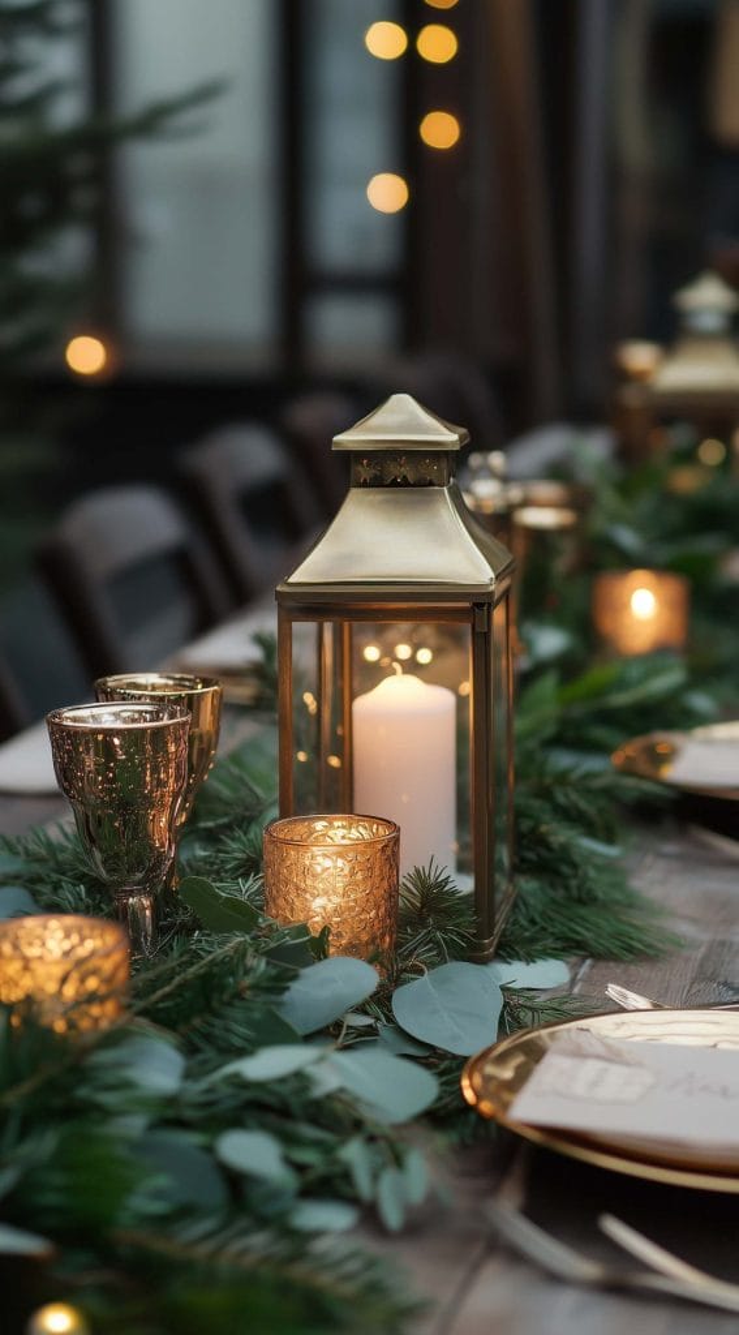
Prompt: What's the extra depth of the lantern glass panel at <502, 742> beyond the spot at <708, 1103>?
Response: It's 0.4 metres farther away.

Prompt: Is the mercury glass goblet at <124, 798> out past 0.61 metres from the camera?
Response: yes

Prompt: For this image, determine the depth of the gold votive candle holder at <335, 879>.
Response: The camera is 1.4 metres from the gold votive candle holder at <335, 879>.

